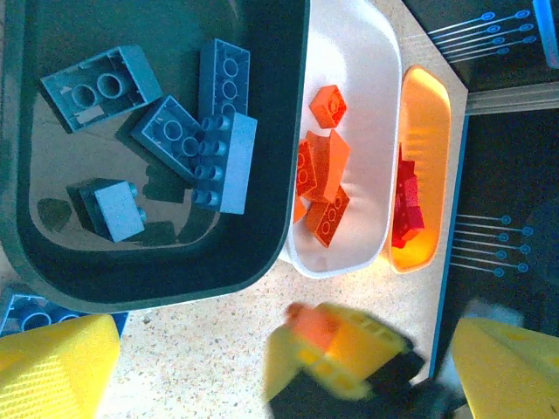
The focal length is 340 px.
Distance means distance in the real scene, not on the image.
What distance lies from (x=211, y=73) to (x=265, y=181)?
0.277 ft

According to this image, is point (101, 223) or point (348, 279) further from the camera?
point (348, 279)

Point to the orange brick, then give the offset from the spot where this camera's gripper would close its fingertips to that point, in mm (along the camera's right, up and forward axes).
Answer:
(319, 327), offset (26, -47, 138)

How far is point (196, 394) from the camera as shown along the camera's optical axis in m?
0.28

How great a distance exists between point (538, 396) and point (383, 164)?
1.047 feet

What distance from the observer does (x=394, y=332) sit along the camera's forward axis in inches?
9.14

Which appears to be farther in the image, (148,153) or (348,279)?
(348,279)

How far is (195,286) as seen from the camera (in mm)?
203

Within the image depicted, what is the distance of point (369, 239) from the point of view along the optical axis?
0.36m

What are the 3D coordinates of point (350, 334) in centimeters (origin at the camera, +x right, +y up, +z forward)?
(4.9, -8.6, 23.2)

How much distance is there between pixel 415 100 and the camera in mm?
470

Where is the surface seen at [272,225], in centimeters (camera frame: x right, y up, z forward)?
(-0.5, -1.2, 24.6)

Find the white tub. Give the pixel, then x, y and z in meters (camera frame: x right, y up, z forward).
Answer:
(367,87), at (0.097, 0.134, 0.374)

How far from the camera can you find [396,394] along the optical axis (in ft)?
0.70

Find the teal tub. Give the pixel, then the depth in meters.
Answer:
[175,279], 0.210 meters

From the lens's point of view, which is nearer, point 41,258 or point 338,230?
point 41,258

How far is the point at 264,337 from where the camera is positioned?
0.34m

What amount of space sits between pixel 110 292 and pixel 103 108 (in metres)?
0.10

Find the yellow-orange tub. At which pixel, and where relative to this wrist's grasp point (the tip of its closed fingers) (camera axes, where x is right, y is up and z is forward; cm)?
(428, 131), offset (21.4, 14.6, 39.6)

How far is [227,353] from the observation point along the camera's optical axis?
30.4cm

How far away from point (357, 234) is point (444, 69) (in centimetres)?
42.9
